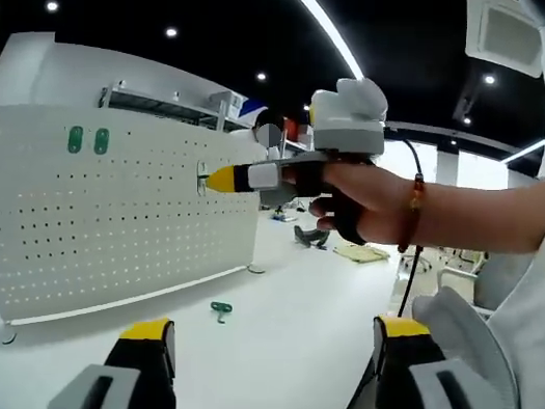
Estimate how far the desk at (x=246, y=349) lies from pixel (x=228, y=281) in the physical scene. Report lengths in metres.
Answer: Approximately 0.252 metres.
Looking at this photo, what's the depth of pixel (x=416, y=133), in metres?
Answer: That's 4.586 metres.
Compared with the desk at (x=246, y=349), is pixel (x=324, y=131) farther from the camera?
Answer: No
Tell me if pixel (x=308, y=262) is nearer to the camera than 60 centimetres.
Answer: No
